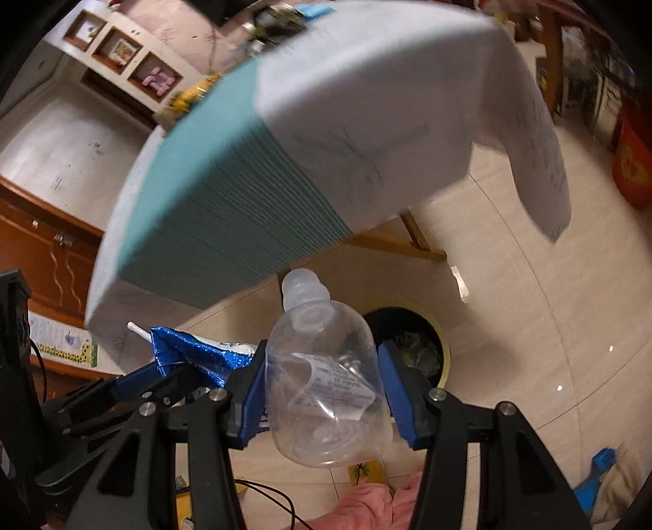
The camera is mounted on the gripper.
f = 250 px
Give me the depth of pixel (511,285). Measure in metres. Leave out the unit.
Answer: 0.56
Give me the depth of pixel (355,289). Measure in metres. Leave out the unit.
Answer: 0.78
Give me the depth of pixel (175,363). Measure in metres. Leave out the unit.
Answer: 0.14
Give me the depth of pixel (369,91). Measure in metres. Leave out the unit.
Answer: 0.12
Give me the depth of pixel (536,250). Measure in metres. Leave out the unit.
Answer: 0.54
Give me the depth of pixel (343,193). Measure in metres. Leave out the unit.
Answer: 0.19
